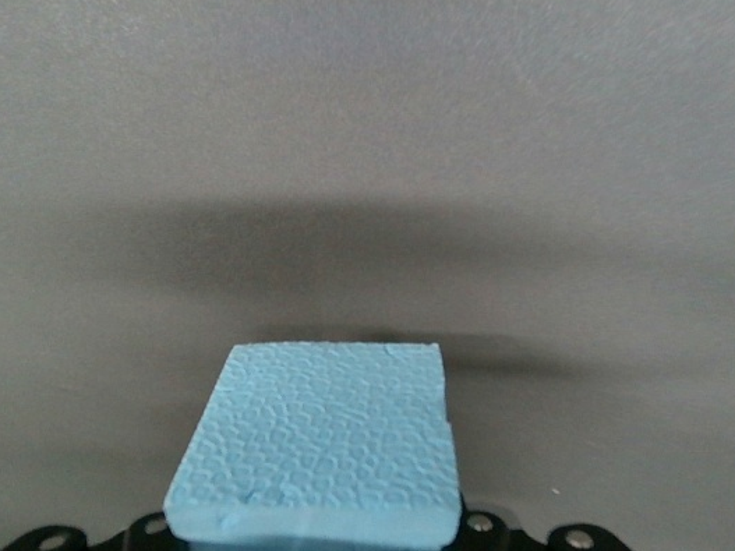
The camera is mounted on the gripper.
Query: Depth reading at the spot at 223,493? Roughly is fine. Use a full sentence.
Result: Relative to the camera, the spot at 223,493 sits at a depth of 10 cm.
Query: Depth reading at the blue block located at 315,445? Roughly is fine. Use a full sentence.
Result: Relative to the camera, the blue block located at 315,445 sits at a depth of 11 cm.
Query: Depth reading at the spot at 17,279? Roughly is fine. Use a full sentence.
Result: Relative to the camera, the spot at 17,279 sits at a depth of 20 cm.
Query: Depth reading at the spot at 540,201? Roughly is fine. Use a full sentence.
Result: Relative to the camera, the spot at 540,201 sits at a depth of 16 cm.
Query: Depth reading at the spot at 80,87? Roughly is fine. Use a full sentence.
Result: Relative to the camera, the spot at 80,87 sits at a depth of 18 cm.
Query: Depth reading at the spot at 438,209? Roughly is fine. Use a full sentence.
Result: Relative to the camera, the spot at 438,209 sits at a depth of 17 cm.
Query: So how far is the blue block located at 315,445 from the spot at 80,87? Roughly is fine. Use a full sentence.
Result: As the crow flies, the blue block located at 315,445 to the spot at 80,87 is 15 cm.
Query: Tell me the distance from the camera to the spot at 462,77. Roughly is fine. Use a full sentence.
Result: In this image, the depth of the spot at 462,77 is roughly 16 cm.
